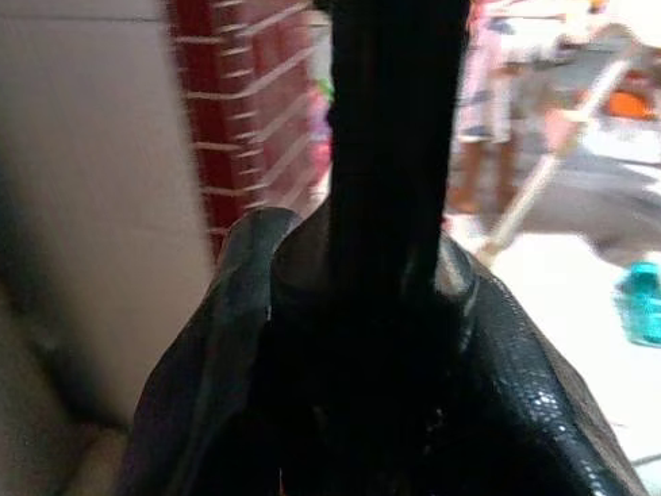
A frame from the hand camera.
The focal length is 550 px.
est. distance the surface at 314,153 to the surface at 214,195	0.18m
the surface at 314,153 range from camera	0.66m
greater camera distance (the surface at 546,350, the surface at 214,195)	The surface at 214,195
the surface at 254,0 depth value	0.45m
